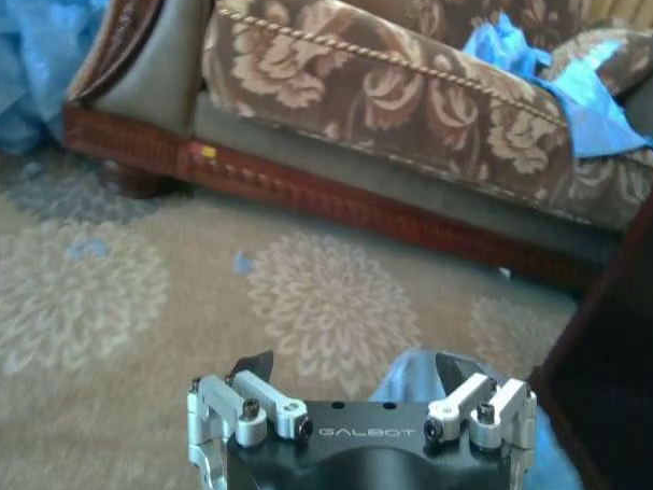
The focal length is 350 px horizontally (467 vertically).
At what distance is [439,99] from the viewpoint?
0.806m

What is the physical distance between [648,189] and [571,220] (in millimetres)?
227

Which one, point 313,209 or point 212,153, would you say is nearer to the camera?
point 212,153

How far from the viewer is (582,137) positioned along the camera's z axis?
89.5 cm

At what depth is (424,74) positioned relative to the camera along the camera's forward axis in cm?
78.7

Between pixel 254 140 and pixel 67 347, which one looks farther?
pixel 254 140

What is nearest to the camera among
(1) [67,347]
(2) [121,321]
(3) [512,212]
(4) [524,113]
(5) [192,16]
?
(1) [67,347]

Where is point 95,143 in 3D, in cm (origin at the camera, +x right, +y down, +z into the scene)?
(-52.6, -17.3, 81.2)

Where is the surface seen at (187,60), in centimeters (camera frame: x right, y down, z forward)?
(-30.2, -30.1, 77.2)

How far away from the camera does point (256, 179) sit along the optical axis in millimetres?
898

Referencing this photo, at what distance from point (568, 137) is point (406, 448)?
102.0 cm

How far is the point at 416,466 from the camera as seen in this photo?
0.111 m

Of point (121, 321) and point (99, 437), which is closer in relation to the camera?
point (99, 437)

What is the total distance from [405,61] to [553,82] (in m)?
0.780

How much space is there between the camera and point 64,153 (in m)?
0.937

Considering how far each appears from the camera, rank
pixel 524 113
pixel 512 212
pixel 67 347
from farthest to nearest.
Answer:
pixel 512 212
pixel 524 113
pixel 67 347

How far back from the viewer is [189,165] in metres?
0.863

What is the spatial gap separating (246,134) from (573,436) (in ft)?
2.871

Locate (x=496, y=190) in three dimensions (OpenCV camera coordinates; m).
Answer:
(0.445, -0.108, 0.898)

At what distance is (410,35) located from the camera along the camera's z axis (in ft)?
2.661

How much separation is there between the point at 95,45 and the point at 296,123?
0.437 metres

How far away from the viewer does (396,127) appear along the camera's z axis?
810 mm

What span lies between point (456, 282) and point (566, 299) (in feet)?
1.697
